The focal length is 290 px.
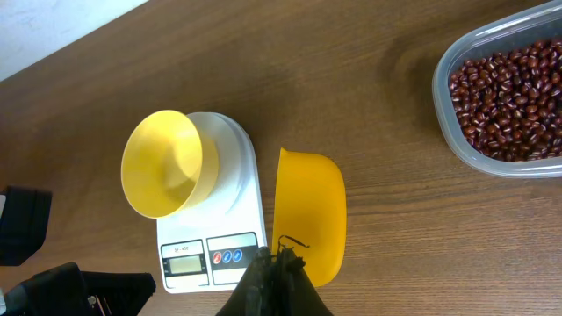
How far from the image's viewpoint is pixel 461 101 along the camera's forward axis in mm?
236

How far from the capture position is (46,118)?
1.869ft

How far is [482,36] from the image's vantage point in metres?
0.217

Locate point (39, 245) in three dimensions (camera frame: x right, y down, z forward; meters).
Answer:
(-0.153, 0.056, 0.180)

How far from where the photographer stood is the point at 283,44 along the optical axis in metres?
0.375

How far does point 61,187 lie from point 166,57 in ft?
1.002

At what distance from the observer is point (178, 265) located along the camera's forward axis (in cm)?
35.7

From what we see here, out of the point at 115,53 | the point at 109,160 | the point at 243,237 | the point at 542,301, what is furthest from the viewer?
the point at 115,53

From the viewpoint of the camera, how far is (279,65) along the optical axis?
371 mm

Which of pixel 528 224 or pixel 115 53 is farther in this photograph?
pixel 115 53

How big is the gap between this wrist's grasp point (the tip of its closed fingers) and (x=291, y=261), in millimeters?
15

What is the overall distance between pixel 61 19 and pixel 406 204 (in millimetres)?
656

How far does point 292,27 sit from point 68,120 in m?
0.463

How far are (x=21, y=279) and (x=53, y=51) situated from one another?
456mm

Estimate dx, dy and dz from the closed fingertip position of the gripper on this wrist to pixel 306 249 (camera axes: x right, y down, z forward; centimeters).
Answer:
(1.1, 0.1, 1.7)

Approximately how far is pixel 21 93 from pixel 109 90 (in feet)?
0.971

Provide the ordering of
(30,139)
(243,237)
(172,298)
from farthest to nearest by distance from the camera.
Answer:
(30,139) > (172,298) > (243,237)

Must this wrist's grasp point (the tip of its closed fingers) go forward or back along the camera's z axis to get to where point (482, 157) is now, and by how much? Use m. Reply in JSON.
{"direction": "forward", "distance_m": 0.108}

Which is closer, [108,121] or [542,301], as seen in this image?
[542,301]

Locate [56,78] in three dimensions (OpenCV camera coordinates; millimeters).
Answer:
(-457, -163, 580)

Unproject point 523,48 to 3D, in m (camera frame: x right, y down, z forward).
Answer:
(0.197, -0.088, 0.227)

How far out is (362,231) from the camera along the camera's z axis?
0.295 meters

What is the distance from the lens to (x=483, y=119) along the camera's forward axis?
0.231 m

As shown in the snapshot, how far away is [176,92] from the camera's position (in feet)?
1.430

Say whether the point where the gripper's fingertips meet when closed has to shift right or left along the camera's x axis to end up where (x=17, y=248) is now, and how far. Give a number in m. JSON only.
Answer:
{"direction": "left", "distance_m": 0.159}

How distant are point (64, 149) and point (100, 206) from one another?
0.159 m

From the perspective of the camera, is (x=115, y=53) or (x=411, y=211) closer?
(x=411, y=211)
